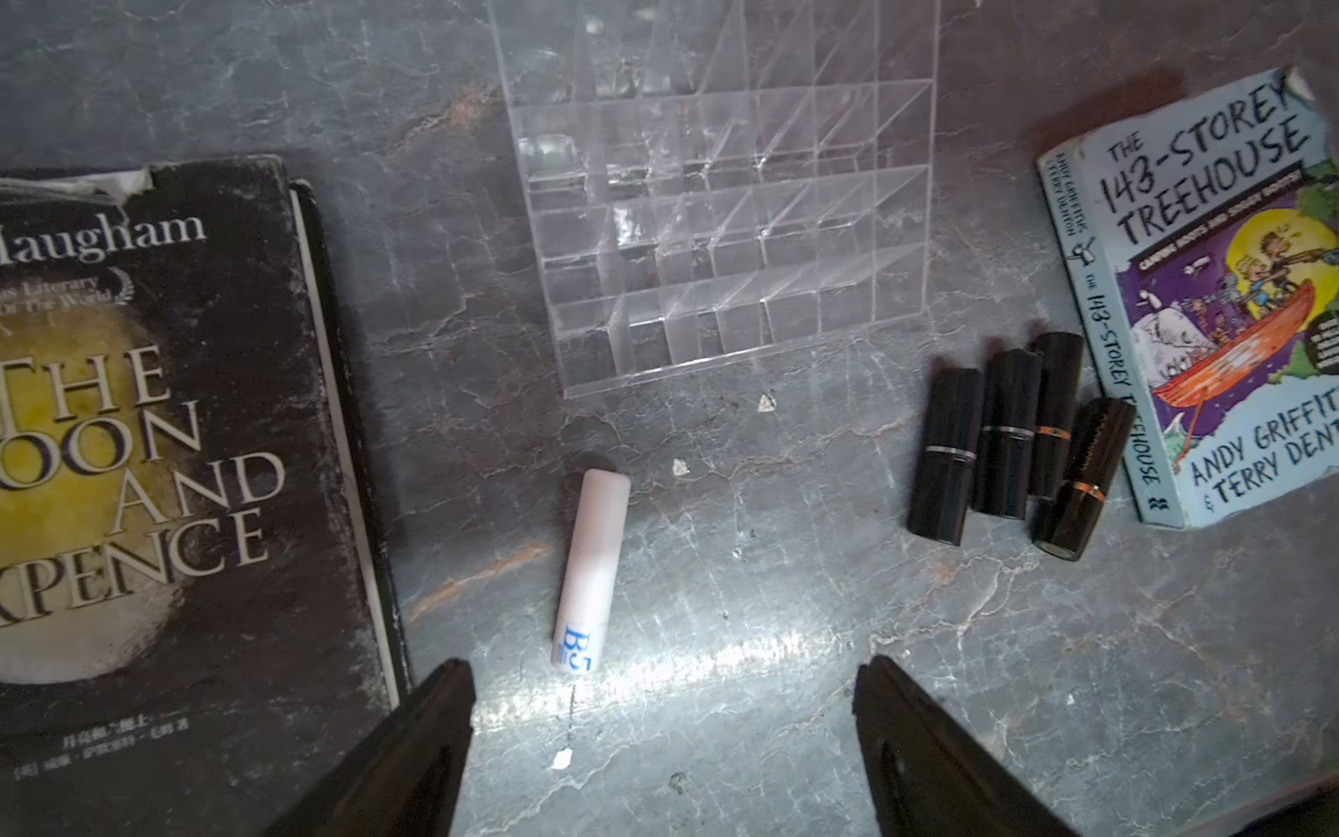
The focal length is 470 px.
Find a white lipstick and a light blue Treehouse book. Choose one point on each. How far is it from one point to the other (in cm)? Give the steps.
White lipstick: pixel (591, 573), depth ≈ 17.4 cm
Light blue Treehouse book: pixel (1218, 291), depth ≈ 24.2 cm
Difference in the image plane ≈ 33.4 cm
Depth difference = 24.2 - 17.4 = 6.8 cm
Total distance = √(difference in the image plane² + depth difference²) = √(33.4² + 6.8²) = 34.1 cm
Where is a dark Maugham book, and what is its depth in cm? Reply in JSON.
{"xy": [144, 434], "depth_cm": 14.3}
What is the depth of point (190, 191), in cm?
14.8
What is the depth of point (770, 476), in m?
0.210
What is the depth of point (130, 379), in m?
0.143
